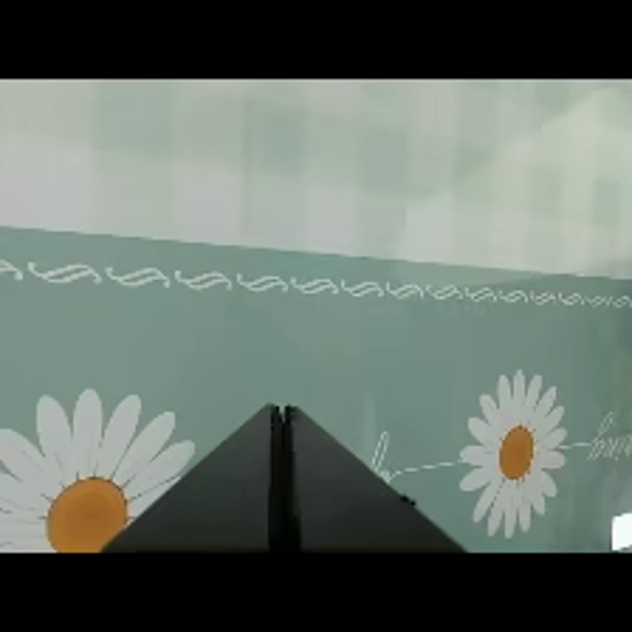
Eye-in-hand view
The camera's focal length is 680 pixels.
Which one is less deep in the scene, point (102, 148) or point (489, 475)?
point (102, 148)
From where this photo was taken, how far away is point (407, 125), in cm? No need to be exact.
41
Does point (576, 97) or point (159, 201) sit farther from the camera?
point (576, 97)
What distance separates point (579, 173) from the camera, in cm? No need to be exact.
52
